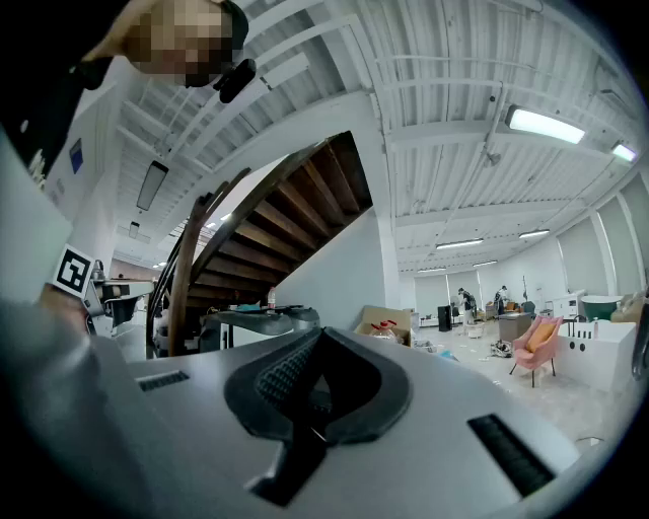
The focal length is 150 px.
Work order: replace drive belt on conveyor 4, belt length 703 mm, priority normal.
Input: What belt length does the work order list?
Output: 703 mm
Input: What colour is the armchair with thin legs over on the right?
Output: Pink
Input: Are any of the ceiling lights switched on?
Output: Yes, several of the ceiling lights are glowing.
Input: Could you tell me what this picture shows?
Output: It's a wide fisheye view of a bright white room with a corrugated ceiling, a flight of stairs, scattered furniture and equipment, and a dark gripper in the foreground.
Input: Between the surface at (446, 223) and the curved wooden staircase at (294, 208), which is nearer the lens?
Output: the curved wooden staircase at (294, 208)
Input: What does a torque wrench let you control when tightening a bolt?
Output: How much torque is applied
